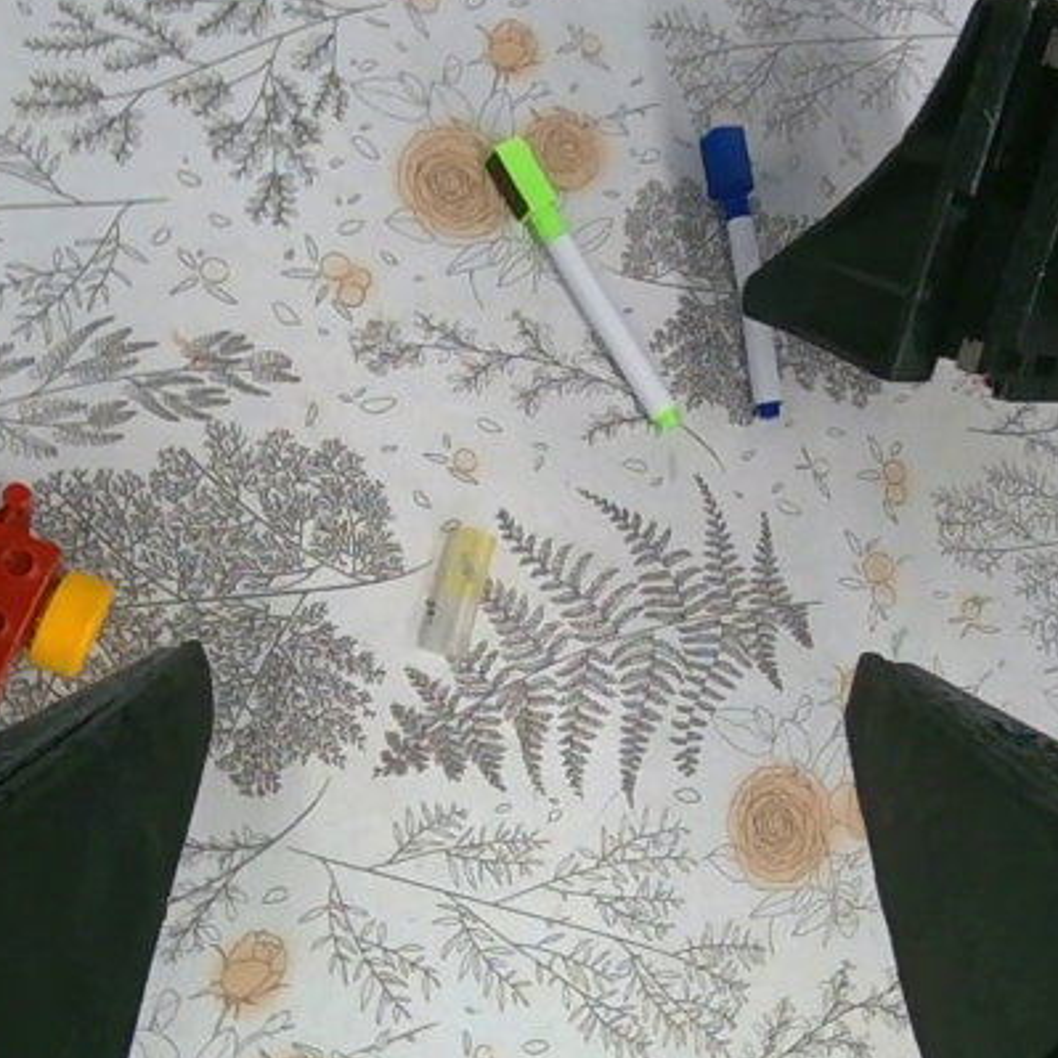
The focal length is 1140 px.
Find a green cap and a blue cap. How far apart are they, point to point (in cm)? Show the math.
Green cap: pixel (518, 176), depth ~ 36.7 cm
Blue cap: pixel (730, 173), depth ~ 39.9 cm
Difference across the image ~ 7.4 cm
Depth difference = 39.9 - 36.7 = 3.2 cm
Distance = sqrt(difference across the image**2 + depth difference**2) = sqrt(7.4**2 + 3.2**2) = 8.1 cm
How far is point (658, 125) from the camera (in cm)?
40.4
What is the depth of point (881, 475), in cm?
41.6
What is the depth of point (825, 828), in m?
0.386
